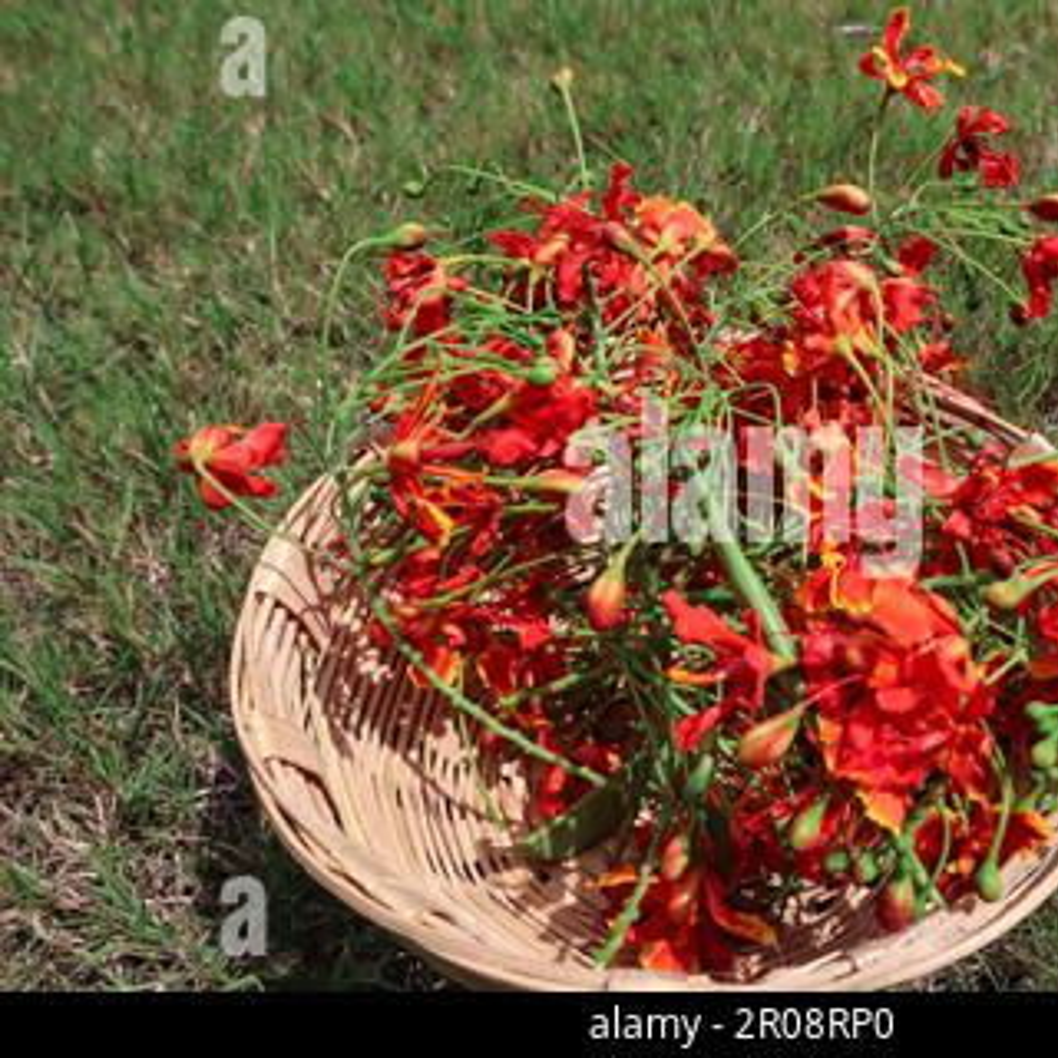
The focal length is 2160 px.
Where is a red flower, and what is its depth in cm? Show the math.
Location: (891, 689)
Edges: (848, 560), (920, 785)
Size in the image = √((920 − 848)² + (785 − 560)²) = 236 px
Real size ≈ 7.3 cm
Distance = focal length × real size / size in the image = 2160 × 7.3 / 236 = 66.8 cm
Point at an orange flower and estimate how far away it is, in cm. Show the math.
Location: (233, 461)
Edges: (180, 467), (282, 451)
Size in the image = √((282 − 180)² + (467 − 451)²) = 103 px
Real size ≈ 3.6 cm
Distance = focal length × real size / size in the image = 2160 × 3.6 / 103 = 75.5 cm
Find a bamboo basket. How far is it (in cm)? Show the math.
Location: (438, 808)
Edges: (239, 729), (993, 940)
Size in the image = √((993 − 239)² + (940 − 729)²) = 783 px
Real size ≈ 29.9 cm
Distance = focal length × real size / size in the image = 2160 × 29.9 / 783 = 82.5 cm
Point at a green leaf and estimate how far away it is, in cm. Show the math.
Location: (580, 824)
Edges: (524, 854), (626, 798)
Size in the image = √((626 − 524)² + (854 − 798)²) = 116 px
Real size ≈ 4.6 cm
Distance = focal length × real size / size in the image = 2160 × 4.6 / 116 = 85.7 cm
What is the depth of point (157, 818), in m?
0.969
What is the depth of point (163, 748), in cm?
99.0
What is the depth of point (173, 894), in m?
0.943
